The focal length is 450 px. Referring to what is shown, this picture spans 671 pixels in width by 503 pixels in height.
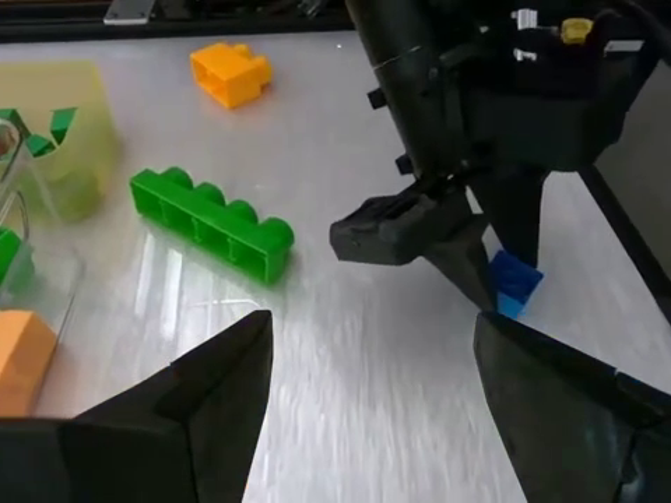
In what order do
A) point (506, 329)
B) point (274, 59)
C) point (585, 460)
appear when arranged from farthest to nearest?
point (274, 59), point (506, 329), point (585, 460)

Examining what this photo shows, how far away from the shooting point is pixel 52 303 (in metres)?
0.30

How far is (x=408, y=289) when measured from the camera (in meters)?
0.31

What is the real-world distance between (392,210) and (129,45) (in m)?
0.44

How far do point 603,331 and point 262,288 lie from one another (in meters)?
0.22

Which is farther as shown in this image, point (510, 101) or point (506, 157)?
point (506, 157)

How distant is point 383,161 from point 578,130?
21.5 cm

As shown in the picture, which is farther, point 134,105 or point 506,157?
point 134,105

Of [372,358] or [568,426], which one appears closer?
[568,426]

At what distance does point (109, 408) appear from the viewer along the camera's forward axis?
0.06 m

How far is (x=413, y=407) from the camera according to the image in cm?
26.1

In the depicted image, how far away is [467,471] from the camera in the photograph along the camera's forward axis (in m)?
0.24

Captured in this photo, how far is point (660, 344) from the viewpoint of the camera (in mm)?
289

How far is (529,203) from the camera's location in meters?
0.27

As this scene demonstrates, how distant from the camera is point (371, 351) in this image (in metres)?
0.28

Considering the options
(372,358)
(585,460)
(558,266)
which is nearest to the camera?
(585,460)

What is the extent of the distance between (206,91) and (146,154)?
0.10 metres

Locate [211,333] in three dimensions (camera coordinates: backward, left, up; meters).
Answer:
(-0.287, 0.080, -0.052)

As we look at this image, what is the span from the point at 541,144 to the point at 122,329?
0.26 m

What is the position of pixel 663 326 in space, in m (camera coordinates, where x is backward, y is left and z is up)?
(-0.297, -0.212, -0.048)

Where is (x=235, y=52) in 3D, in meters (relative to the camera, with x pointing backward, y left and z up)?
(-0.440, 0.098, 0.195)

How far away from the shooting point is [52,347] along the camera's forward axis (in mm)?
271

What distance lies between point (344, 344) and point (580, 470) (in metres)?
0.22
